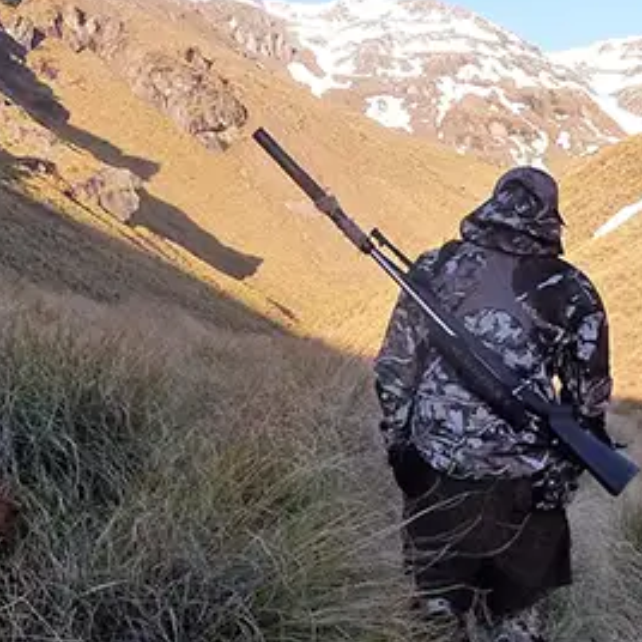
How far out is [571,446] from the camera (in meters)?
3.15

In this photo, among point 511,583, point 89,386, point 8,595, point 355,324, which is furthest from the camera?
point 355,324

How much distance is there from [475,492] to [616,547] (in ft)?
8.15

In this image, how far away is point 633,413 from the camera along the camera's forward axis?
1818 centimetres

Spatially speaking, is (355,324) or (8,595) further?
(355,324)

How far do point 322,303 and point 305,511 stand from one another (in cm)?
7667

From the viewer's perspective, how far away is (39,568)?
2.87 m

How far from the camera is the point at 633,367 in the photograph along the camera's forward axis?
26937 millimetres

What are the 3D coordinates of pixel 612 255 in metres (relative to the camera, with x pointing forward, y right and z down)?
(37.31, 9.02, -2.01)

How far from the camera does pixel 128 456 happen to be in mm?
4021

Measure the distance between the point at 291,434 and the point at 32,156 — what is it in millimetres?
65381

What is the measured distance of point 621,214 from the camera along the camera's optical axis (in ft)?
147

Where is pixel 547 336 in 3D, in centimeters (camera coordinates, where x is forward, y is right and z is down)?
(335, 63, 5)

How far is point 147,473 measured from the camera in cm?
359

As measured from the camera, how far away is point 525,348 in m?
3.33

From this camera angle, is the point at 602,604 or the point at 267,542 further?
the point at 602,604

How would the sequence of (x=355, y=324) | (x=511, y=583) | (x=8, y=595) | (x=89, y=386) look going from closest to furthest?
(x=8, y=595) → (x=511, y=583) → (x=89, y=386) → (x=355, y=324)

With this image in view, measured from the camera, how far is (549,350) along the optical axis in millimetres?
3343

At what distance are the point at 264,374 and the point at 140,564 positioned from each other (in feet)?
9.54

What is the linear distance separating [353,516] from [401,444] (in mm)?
307

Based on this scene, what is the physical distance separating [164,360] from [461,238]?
209cm

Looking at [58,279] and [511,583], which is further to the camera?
[58,279]

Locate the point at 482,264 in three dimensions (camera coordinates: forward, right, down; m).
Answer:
(3.45, 0.46, -0.16)
